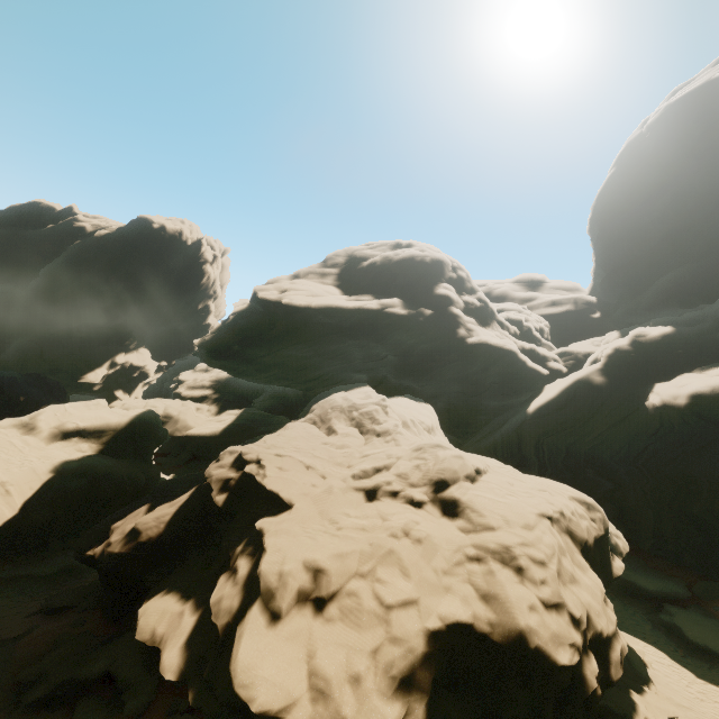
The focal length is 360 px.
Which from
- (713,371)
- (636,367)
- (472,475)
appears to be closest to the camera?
(472,475)

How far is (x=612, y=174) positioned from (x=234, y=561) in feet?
235

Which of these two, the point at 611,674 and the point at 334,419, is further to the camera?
the point at 334,419

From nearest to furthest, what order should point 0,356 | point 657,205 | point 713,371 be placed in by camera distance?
point 713,371
point 0,356
point 657,205

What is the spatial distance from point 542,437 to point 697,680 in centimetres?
1611

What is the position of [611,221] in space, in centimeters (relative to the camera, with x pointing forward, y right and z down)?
(5841, 4098, -2236)

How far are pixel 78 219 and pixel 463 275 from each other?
5681cm

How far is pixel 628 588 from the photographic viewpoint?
71.3 ft

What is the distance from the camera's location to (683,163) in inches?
1825

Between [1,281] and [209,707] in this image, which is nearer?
[209,707]

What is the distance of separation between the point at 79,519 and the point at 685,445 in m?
37.2

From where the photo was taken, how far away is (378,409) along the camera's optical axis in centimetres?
1858

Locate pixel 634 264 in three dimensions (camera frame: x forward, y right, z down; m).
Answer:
(52.72, 40.28, -13.92)

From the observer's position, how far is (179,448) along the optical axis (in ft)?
142

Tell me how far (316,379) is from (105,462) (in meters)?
17.0

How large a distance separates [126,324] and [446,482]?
50.1 metres

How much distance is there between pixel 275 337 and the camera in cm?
2669

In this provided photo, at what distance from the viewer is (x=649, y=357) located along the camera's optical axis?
28.5 metres

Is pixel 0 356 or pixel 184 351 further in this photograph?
pixel 184 351

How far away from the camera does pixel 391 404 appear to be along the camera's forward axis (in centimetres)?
1920

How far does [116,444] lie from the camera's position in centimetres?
2591

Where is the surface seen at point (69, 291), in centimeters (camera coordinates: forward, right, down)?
(4653, -3759, -880)

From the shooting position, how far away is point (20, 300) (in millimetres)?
44969
